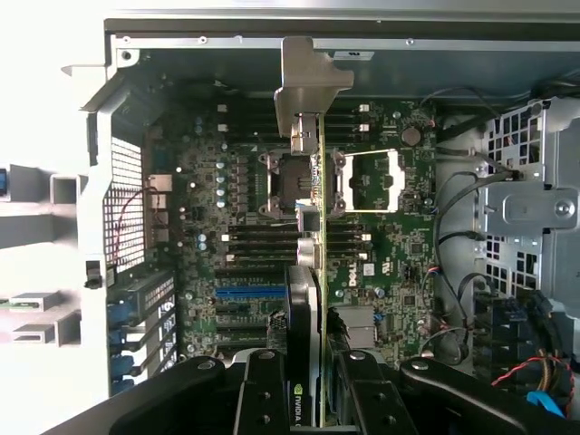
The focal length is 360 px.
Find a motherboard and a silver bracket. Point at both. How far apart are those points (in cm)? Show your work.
Motherboard: at (230, 235), depth ≈ 37.6 cm
Silver bracket: at (517, 207), depth ≈ 31.4 cm
Difference across the image ≈ 26.5 cm
Depth difference = 37.6 − 31.4 = 6.2 cm
Total distance = √(difference across the image² + depth difference²) = √(26.5² + 6.2²) = 27.2 cm
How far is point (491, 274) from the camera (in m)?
0.40
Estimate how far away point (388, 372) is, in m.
0.10
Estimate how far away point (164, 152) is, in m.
0.38
